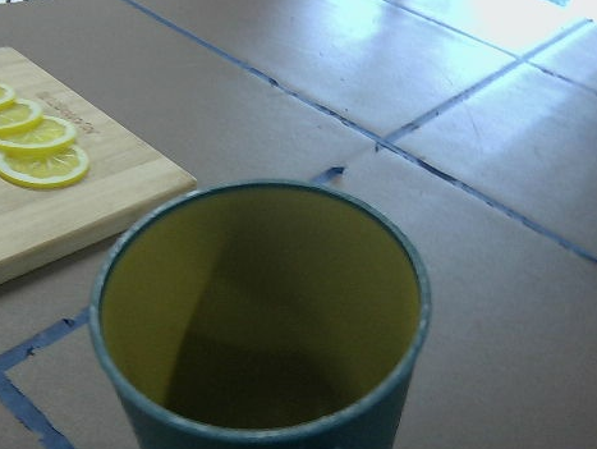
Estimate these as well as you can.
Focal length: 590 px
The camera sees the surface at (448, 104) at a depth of 67.1 cm.
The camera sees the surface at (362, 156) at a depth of 53.2 cm.
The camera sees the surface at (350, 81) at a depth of 65.9 cm.
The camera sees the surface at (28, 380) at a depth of 28.0 cm.
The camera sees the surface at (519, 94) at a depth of 74.8 cm.
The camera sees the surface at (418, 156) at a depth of 55.6 cm.
